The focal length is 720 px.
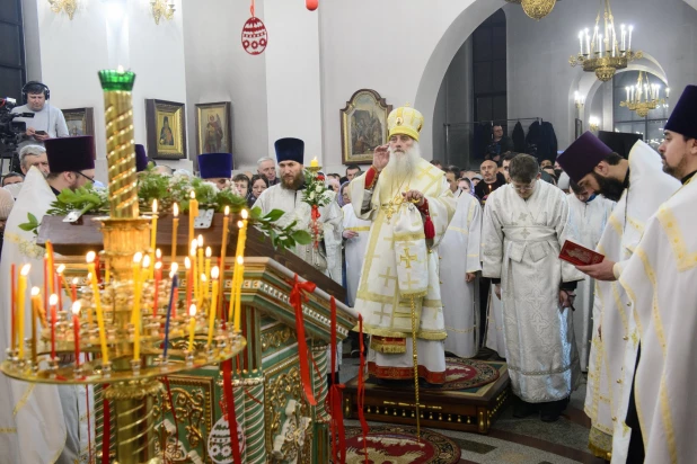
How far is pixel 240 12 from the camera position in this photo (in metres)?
13.1

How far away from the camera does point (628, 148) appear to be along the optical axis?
4.04 m

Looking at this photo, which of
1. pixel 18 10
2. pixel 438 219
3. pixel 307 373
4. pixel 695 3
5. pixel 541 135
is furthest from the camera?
pixel 541 135

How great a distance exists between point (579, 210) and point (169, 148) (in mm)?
6448

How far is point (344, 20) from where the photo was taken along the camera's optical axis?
11828 mm

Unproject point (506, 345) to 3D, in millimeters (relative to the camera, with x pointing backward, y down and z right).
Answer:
(-5184, 816, 1140)

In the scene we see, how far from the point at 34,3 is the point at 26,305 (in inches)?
391

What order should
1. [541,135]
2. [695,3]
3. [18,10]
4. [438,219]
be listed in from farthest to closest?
[541,135], [18,10], [695,3], [438,219]

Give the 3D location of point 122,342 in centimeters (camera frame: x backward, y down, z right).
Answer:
(-132, 20, -41)

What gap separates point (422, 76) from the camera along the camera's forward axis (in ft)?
37.1

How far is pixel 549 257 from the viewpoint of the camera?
5.05 metres

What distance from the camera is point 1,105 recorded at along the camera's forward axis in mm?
7188

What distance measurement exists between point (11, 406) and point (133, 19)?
745 cm

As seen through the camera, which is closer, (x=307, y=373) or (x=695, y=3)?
(x=307, y=373)

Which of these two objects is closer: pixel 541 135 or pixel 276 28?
pixel 276 28

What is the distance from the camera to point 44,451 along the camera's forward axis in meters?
3.38

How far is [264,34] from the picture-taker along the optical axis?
971cm

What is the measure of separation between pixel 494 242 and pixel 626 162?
1.52m

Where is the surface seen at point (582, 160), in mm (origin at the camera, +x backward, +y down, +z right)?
(-3975, -395, 1291)

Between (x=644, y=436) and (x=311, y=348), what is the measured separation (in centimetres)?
125

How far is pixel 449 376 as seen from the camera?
5.29m

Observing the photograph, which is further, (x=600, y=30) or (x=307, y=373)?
(x=600, y=30)

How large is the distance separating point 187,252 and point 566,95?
17.1m
